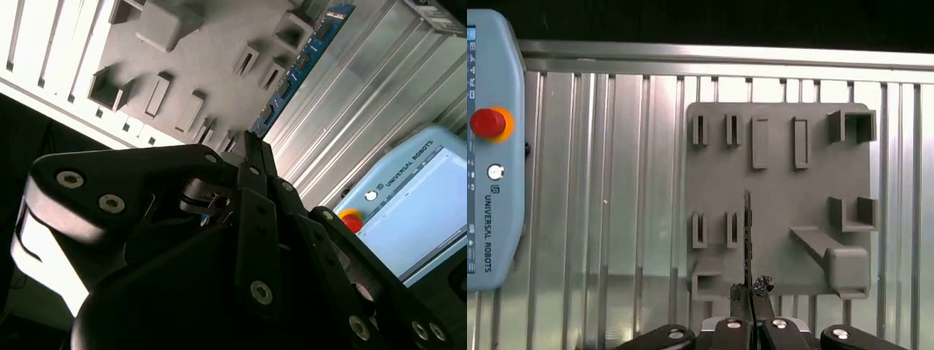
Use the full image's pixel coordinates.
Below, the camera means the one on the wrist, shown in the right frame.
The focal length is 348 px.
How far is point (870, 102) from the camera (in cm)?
40.3
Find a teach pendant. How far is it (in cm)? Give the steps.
Pixel: (484, 151)
Endpoints: (486, 9), (486, 290)
Apparent span = 290 − 9 = 281 px
Actual span ≈ 29.3 cm
Distance = focal length × actual span ÷ apparent span = 348 × 29.3 ÷ 281 = 36.3 cm
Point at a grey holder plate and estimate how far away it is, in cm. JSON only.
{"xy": [779, 193], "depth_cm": 39.1}
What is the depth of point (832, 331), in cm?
10.8
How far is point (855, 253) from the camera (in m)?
0.253
